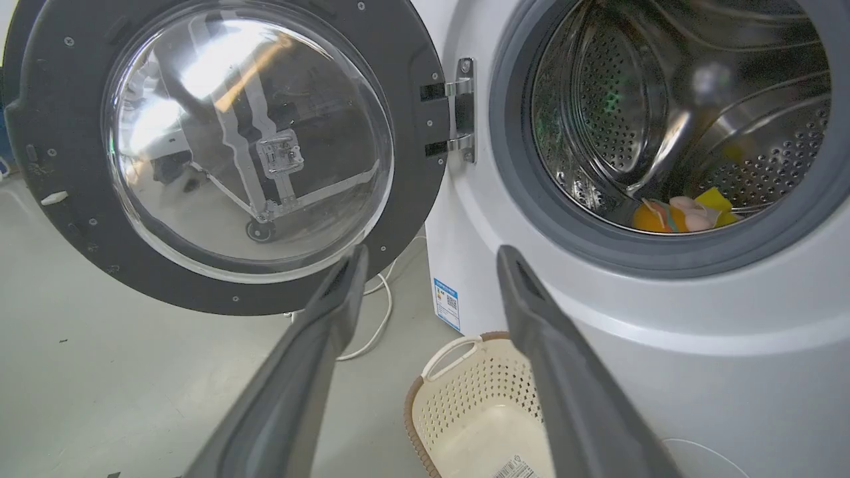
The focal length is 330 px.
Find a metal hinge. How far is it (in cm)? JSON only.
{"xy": [459, 88], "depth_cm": 43.3}
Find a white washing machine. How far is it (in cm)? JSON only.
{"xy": [249, 133], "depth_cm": 32.7}
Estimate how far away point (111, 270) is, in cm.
35.7
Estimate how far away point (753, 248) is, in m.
0.28
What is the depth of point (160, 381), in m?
0.70
